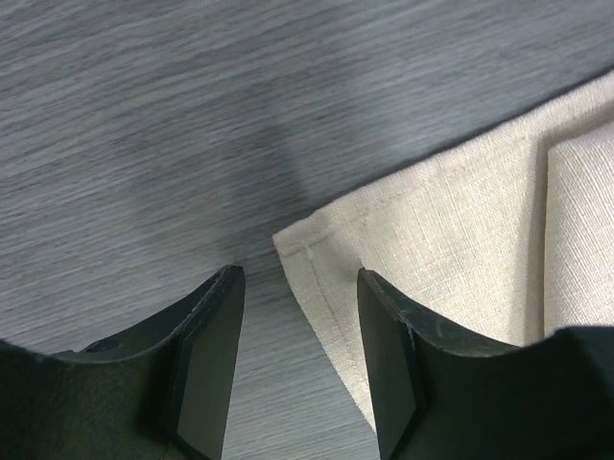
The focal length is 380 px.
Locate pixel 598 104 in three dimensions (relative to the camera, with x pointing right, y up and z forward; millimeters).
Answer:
(109, 48, 140)

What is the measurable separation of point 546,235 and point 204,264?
0.140 metres

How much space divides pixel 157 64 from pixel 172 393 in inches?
4.41

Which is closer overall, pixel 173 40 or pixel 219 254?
pixel 173 40

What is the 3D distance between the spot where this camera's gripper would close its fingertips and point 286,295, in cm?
1.3

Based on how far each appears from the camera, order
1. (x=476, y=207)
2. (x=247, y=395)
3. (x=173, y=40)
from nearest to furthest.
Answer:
(x=173, y=40) < (x=476, y=207) < (x=247, y=395)

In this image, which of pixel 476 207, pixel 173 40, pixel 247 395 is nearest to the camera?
pixel 173 40

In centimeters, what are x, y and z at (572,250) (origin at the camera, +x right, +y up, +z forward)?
(10.9, -0.8, 15.4)

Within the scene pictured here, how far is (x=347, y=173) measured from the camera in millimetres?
145

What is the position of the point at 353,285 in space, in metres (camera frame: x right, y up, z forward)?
(0.019, -0.022, 0.158)

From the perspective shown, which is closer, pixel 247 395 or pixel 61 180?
pixel 61 180

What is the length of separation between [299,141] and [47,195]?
0.324 feet

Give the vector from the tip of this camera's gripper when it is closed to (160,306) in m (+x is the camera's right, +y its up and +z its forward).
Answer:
(-0.058, -0.013, 0.008)

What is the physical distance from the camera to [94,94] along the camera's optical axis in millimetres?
134

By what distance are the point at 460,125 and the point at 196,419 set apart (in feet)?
0.427

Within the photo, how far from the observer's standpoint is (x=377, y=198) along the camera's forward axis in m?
0.148

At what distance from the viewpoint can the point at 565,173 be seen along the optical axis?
0.474 feet

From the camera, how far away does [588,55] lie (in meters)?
0.136

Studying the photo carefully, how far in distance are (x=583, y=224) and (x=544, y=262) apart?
0.068ft

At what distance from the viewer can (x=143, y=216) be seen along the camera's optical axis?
5.77 inches

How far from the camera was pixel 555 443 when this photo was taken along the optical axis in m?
0.039

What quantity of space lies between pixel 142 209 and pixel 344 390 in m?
0.118

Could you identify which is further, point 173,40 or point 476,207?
point 476,207

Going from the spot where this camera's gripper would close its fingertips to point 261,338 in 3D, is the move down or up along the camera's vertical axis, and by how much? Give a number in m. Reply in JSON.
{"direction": "down", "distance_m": 0.028}

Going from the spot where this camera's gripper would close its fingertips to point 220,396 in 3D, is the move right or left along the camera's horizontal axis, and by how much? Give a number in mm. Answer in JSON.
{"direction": "left", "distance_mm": 22}

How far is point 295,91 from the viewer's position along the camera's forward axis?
136 mm

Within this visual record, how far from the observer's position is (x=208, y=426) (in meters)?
0.096
